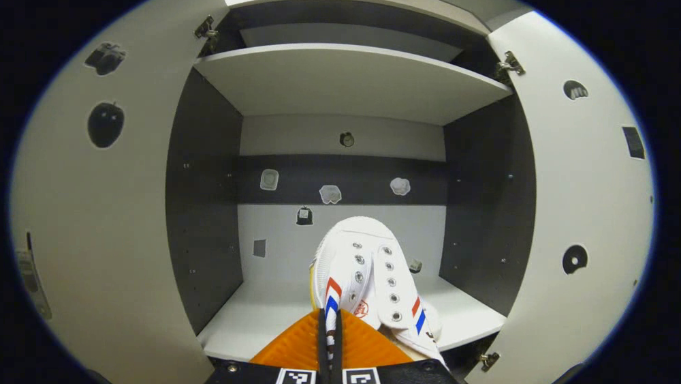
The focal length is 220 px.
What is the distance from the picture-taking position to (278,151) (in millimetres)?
446

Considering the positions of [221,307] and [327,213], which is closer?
[221,307]

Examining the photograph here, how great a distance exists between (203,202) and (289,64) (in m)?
0.27

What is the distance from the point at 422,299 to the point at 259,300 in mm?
335

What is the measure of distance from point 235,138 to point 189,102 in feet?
0.63

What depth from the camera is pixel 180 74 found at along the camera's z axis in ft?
0.52

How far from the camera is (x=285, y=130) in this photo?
44.9 centimetres

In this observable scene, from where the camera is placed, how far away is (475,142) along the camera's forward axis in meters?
0.38

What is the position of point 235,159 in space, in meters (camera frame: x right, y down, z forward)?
(-0.220, -0.084, 0.421)

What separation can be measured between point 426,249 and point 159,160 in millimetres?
545

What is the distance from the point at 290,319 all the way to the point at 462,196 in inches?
17.50

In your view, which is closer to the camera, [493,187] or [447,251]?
[493,187]

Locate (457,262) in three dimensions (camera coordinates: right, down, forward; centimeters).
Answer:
(26.8, 17.1, 41.5)

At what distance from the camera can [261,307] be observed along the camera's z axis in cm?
33.2

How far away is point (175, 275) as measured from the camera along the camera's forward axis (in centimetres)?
18.6

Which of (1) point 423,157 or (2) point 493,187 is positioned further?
(1) point 423,157

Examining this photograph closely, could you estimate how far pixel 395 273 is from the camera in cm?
16.3

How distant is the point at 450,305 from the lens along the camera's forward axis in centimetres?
32.7

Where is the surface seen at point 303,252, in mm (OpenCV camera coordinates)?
(-80, 148, 447)

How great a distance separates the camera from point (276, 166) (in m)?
0.44

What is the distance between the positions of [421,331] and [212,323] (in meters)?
0.32
